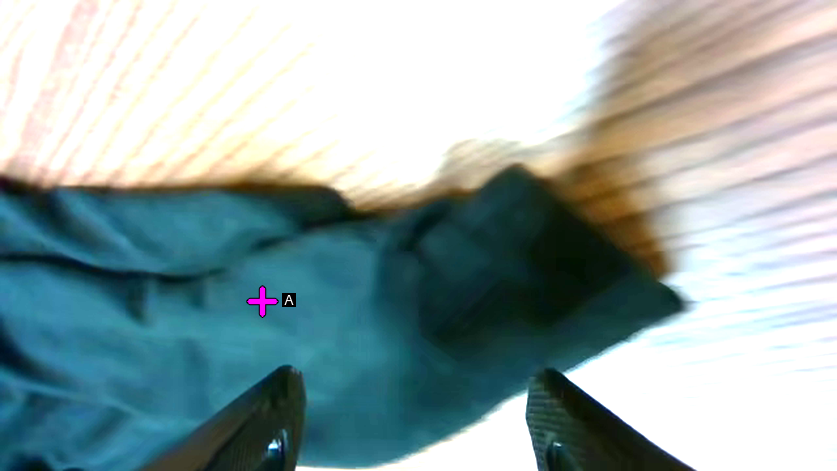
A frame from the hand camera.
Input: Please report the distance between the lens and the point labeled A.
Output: about 169 millimetres
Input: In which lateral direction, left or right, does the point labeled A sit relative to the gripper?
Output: left
